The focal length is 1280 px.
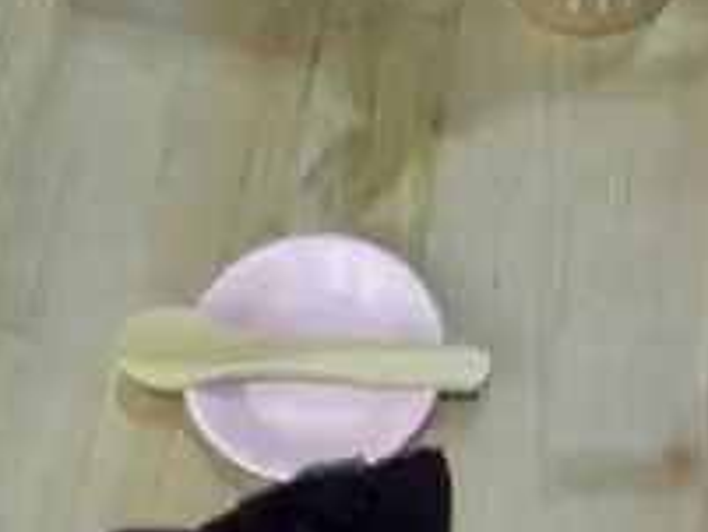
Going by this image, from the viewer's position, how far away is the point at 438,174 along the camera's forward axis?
1.377ft

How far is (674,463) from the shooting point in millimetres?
367

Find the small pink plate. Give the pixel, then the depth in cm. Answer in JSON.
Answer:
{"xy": [318, 283], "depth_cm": 39.8}

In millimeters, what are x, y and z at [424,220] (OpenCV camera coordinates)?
(23, -14, 413)

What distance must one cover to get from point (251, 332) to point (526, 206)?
0.320 ft

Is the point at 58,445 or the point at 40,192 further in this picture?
the point at 40,192

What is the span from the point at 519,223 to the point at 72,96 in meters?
0.159

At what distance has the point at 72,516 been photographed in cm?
38.3

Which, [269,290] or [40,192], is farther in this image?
[40,192]

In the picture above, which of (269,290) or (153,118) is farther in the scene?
(153,118)

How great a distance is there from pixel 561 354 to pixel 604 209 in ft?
0.169

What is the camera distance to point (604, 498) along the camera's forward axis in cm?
36.5

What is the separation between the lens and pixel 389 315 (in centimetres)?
39.0

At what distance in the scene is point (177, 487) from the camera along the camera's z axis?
0.383 meters

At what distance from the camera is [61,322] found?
0.412 meters

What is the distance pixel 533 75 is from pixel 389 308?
0.099m

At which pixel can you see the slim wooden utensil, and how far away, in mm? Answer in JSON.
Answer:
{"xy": [308, 364], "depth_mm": 380}

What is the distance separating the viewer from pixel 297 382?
1.260ft

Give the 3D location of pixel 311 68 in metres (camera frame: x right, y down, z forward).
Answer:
(-0.013, -0.065, 0.444)
